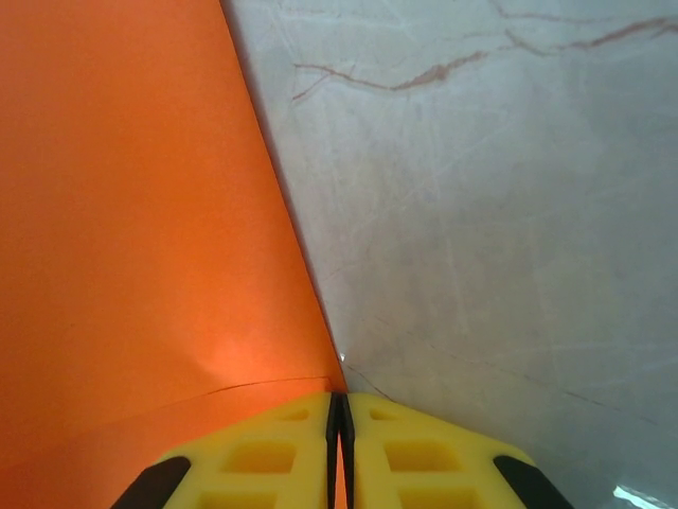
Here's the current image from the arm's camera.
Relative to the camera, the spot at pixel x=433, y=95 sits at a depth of 5.7 centimeters.
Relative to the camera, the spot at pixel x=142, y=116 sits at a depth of 8.1 centimeters.
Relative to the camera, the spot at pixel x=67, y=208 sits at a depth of 9.2 centimeters.
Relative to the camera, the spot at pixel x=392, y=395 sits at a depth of 8.4 centimeters.
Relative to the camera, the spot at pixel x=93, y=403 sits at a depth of 10.7 centimeters.
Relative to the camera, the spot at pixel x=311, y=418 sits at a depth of 7.5 centimeters.
